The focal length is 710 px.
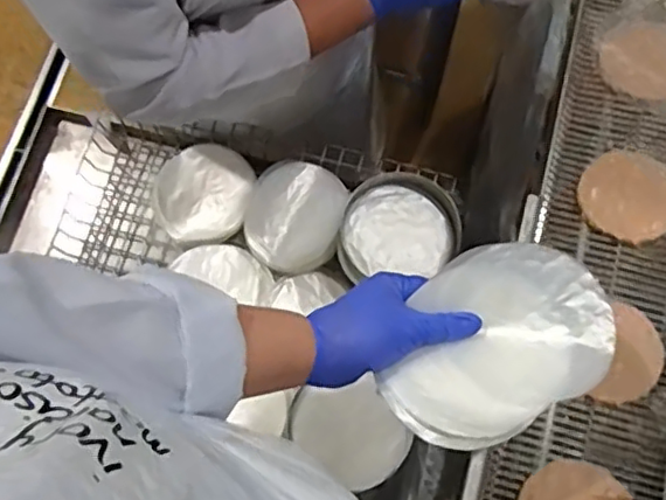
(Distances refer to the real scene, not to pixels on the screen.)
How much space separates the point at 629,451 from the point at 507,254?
0.192m

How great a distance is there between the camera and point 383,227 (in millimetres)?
876

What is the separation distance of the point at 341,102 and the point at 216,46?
1.142 ft

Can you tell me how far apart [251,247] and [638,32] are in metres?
0.515

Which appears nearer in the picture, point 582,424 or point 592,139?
point 582,424

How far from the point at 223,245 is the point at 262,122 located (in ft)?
0.566

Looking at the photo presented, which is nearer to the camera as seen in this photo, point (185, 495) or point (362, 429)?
point (185, 495)

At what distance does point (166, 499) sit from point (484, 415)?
0.328 metres

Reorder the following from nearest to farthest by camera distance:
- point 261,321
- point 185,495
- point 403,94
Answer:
point 185,495, point 261,321, point 403,94

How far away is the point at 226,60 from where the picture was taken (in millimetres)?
679

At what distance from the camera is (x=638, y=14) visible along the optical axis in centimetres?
69.3

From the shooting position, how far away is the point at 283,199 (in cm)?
92.8

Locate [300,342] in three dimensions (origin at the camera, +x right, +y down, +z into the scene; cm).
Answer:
(-2.1, 6.2, 47.4)

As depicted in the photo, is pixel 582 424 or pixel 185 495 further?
pixel 582 424

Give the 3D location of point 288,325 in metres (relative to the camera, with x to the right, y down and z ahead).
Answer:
(-0.030, 0.050, 0.476)

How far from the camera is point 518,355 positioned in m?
0.516

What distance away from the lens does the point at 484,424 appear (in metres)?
0.493

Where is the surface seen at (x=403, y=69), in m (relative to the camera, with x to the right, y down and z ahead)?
(0.166, -0.424, 1.672)

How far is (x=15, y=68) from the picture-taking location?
1.852 meters

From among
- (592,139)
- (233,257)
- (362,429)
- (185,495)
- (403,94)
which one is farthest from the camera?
(403,94)

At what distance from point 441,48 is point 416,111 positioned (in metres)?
0.173

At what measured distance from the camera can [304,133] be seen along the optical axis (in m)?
1.010

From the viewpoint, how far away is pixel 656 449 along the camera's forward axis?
0.565m
